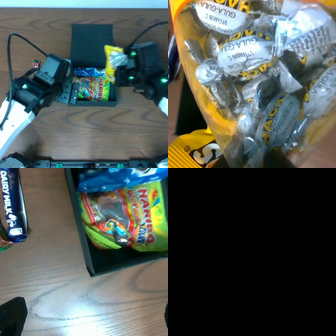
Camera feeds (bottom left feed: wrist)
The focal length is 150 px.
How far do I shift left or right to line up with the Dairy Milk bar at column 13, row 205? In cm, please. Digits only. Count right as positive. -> -13.5
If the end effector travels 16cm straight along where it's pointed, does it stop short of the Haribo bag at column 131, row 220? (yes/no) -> Yes.
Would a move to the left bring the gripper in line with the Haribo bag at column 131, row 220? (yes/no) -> No.
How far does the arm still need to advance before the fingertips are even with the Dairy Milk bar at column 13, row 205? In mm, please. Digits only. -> 189
